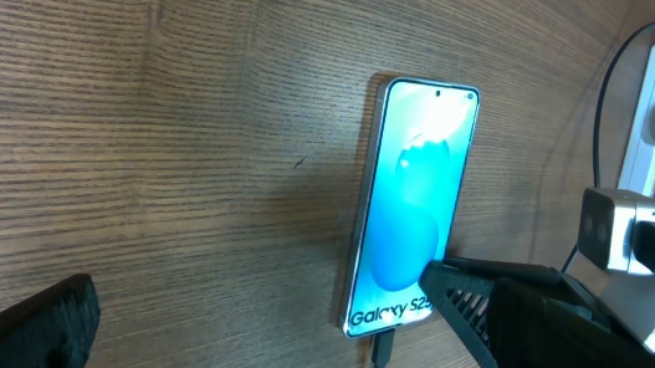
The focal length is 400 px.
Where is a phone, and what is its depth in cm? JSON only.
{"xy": [426, 110], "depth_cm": 21.1}
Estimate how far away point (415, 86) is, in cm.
20.2
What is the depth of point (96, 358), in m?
0.15
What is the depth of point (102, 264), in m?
0.14
